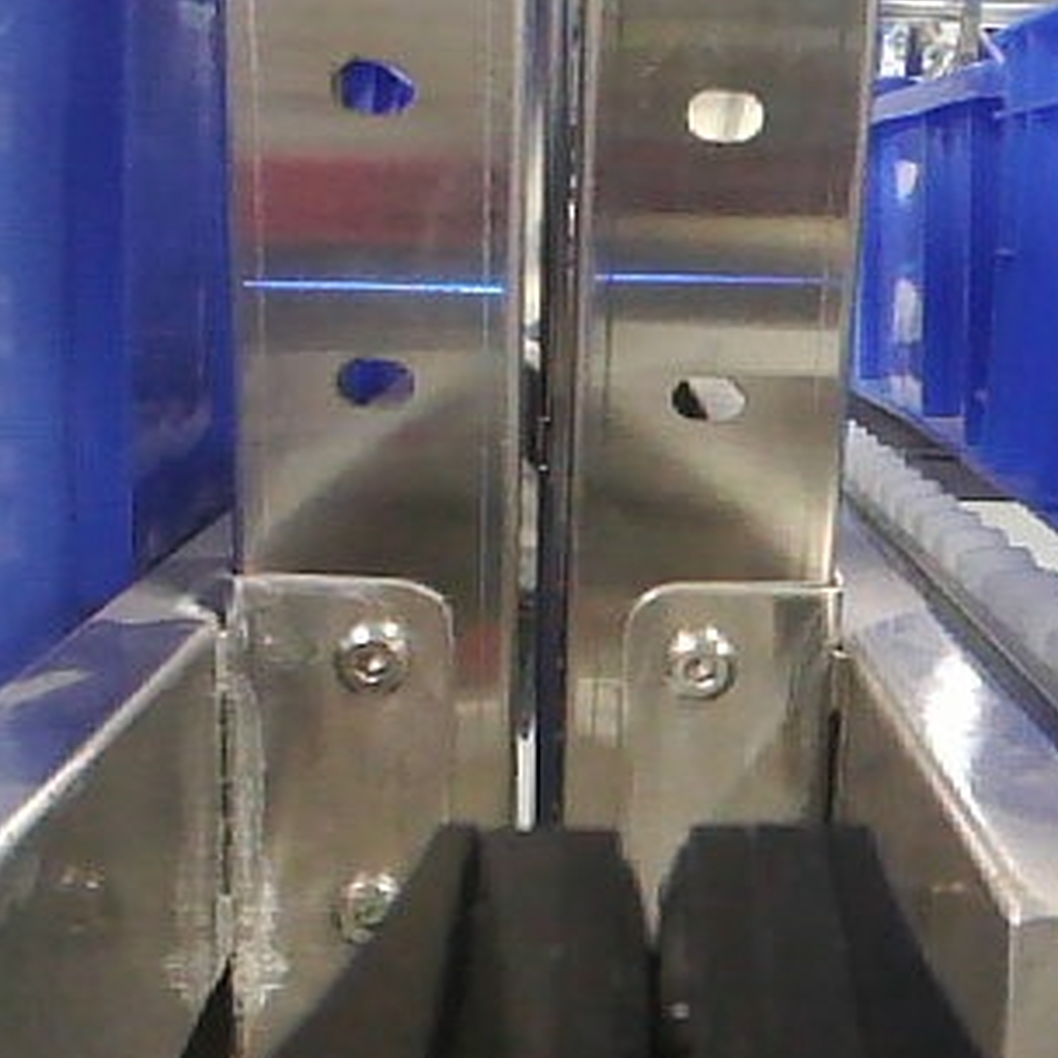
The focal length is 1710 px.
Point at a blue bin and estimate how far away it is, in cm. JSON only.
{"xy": [927, 214], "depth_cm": 72.2}
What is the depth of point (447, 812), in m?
0.254
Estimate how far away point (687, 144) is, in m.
0.246
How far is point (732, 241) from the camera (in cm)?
24.2
